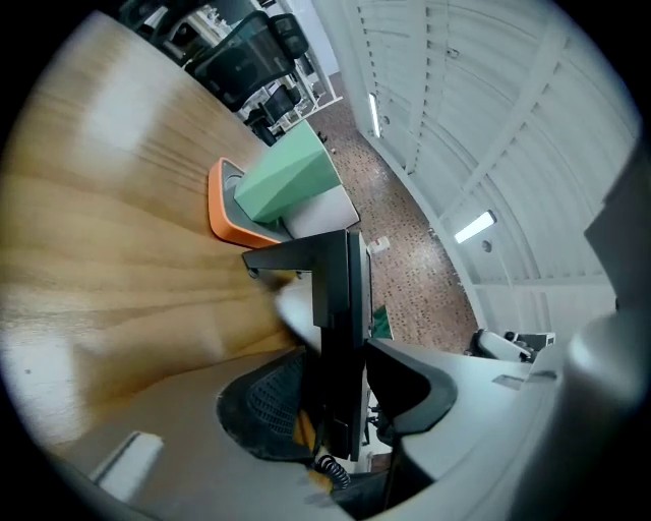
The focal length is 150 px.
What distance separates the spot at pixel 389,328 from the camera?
The depth is 241.3 centimetres.
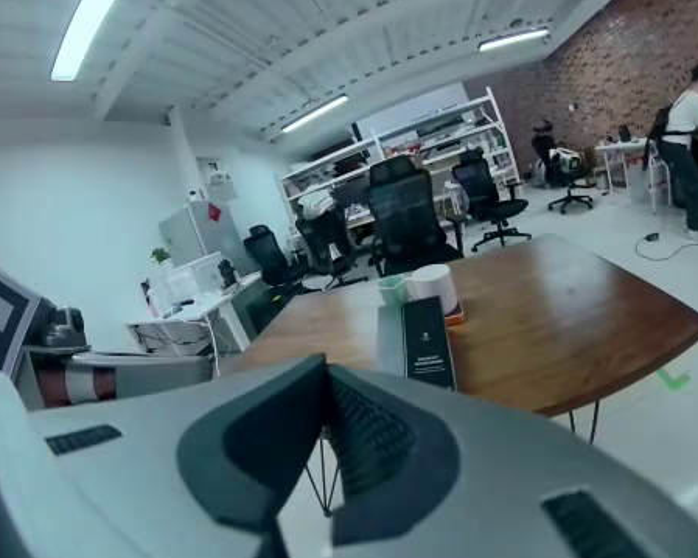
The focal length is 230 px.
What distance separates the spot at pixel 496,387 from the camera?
The depth is 29.6 centimetres.
